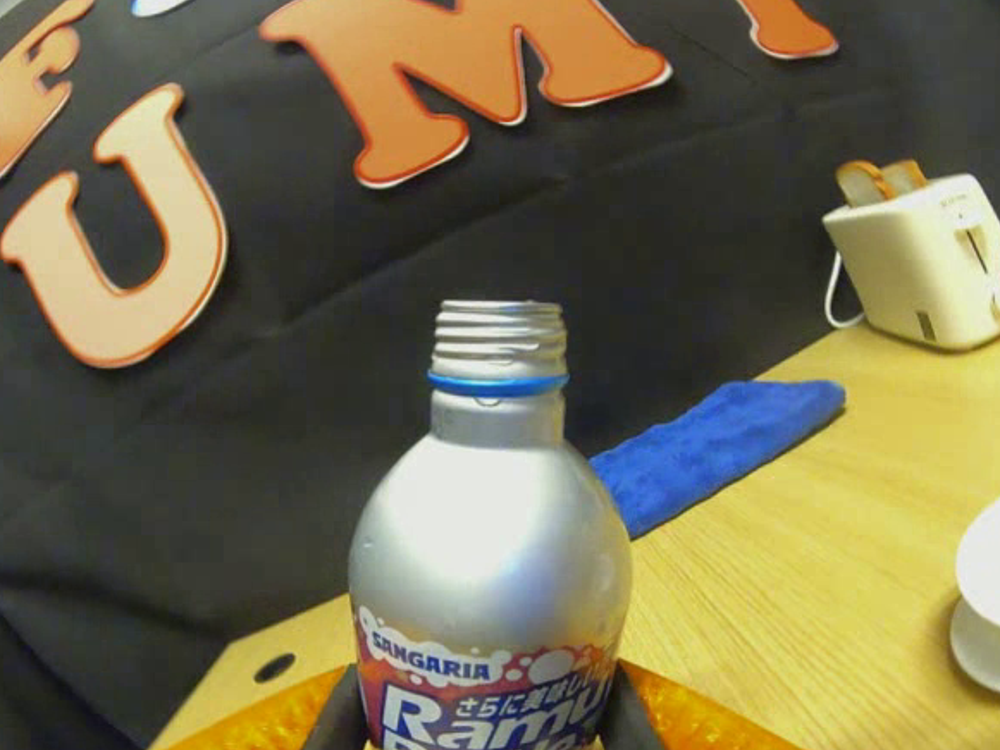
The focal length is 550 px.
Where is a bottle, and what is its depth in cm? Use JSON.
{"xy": [489, 594], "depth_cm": 9.2}
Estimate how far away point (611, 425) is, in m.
0.530
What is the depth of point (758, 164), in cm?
44.5
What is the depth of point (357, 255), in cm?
45.1
